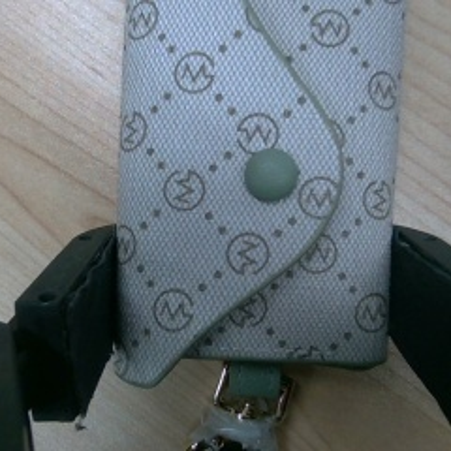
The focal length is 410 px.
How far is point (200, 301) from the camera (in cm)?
7.7
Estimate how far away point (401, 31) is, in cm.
7.9
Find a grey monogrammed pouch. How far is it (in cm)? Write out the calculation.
Position in the image: (258, 177)
Endpoints: (121, 190), (391, 194)
Span in the image = sqrt((391 - 121)**2 + (194 - 190)**2) = 270 px
Actual span ~ 5.2 cm
Distance = focal length * actual span / span in the image = 410 * 5.2 / 270 = 7.9 cm
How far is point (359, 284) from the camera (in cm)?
7.9
